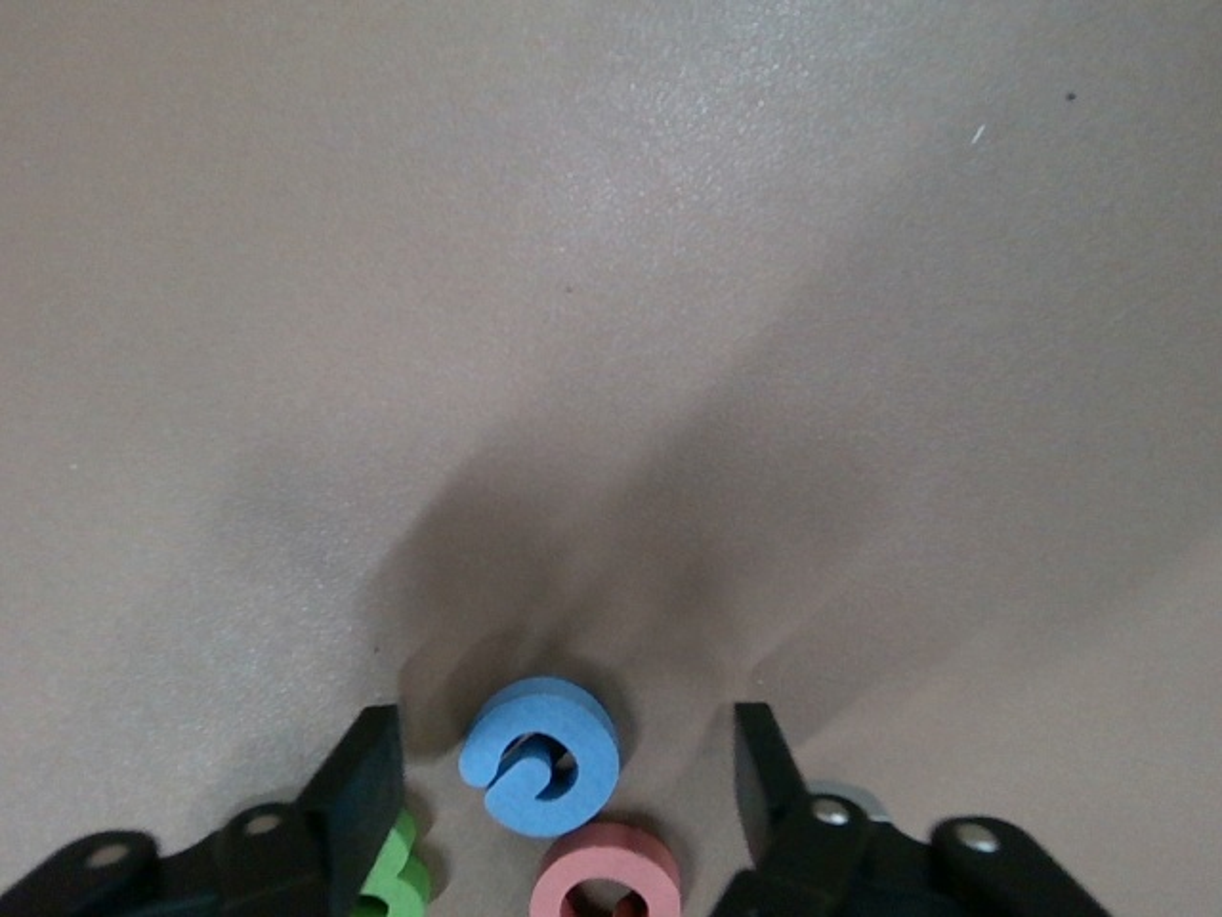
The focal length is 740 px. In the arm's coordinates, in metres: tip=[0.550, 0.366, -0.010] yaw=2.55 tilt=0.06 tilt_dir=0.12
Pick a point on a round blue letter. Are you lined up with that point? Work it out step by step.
Round blue letter: at (543, 755)
Where the gripper would land: (566, 730)
Offset right in the picture: about -0.004 m
Offset up in the picture: about -0.001 m
Picture right, in the arm's axes = (cos(yaw), sin(yaw)) = (cos(2.55), sin(2.55)) = (-0.830, 0.558)
Picture up, in the arm's axes = (-sin(yaw), cos(yaw)) = (-0.558, -0.830)
Move = offset right * picture right + offset up * picture up = -0.004 * (-0.830, 0.558) + (-0.001) * (-0.558, -0.830) = (0.004, -0.001) m
Goal = tip + move = (0.550, 0.366) + (0.004, -0.001) = (0.554, 0.365) m
Distance to move = sqrt(0.004^2 + (-0.001)^2) = 0.004 m
Lined up (within 0.02 m)? 0.004 < 0.02, so yes
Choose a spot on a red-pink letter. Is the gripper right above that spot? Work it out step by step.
Red-pink letter: at (606, 874)
Where the gripper would land: (566, 730)
Offset right in the picture: about 0.009 m
Offset up in the picture: about -0.028 m
Picture right, in the arm's axes = (cos(yaw), sin(yaw)) = (cos(2.55), sin(2.55)) = (-0.830, 0.558)
Picture up, in the arm's axes = (-sin(yaw), cos(yaw)) = (-0.558, -0.830)
Move = offset right * picture right + offset up * picture up = 0.009 * (-0.830, 0.558) + (-0.028) * (-0.558, -0.830) = (0.008, 0.028) m
Goal = tip + move = (0.550, 0.366) + (0.008, 0.028) = (0.558, 0.394) m
Distance to move = sqrt(0.008^2 + 0.028^2) = 0.029 m
Lined up (within 0.02 m)? 0.029 >= 0.02, so no
